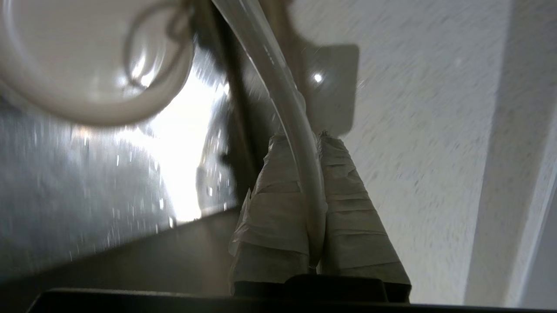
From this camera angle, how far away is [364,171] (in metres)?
0.217

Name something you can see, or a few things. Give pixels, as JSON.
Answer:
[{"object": "white spoon", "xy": [278, 87]}]

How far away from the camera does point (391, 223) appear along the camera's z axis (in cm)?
24.1
